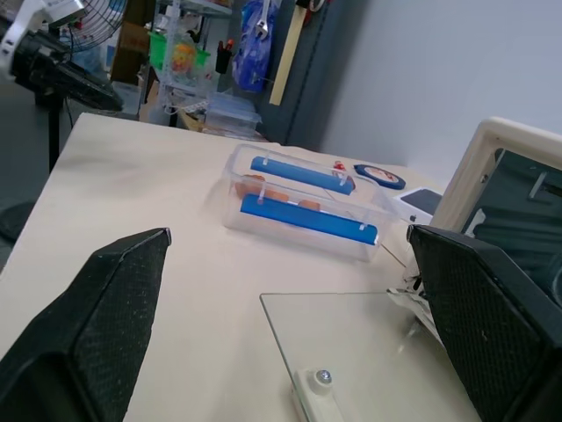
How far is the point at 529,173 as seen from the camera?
27.0 centimetres

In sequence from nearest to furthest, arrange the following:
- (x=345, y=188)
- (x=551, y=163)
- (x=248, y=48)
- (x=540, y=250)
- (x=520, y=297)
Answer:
(x=520, y=297), (x=551, y=163), (x=540, y=250), (x=345, y=188), (x=248, y=48)

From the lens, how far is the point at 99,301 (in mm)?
61

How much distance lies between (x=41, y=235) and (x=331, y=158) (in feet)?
1.997

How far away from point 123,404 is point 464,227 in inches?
11.04

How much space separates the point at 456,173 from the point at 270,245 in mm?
198

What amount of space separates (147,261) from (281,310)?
0.713 feet

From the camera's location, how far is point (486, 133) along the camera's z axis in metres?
0.253

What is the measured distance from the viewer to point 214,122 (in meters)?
1.244

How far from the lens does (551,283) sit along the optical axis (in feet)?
1.139

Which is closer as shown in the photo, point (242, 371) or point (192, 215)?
point (242, 371)

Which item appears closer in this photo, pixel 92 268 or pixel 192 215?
pixel 92 268

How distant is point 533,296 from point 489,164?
0.232m

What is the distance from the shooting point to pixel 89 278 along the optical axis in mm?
66

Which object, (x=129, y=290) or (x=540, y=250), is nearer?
(x=129, y=290)

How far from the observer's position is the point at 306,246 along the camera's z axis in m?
0.402

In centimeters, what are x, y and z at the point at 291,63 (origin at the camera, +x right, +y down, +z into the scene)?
(4.8, -44.9, 106.1)

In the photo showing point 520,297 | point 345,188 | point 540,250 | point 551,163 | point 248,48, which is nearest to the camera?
point 520,297

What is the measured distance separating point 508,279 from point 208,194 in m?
0.418

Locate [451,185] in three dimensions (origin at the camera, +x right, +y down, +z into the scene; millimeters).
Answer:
(141, -20, 276)

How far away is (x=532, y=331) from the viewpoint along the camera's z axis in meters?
0.057

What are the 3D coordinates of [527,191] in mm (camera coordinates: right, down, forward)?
(206, -15, 279)

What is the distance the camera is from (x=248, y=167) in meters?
0.485
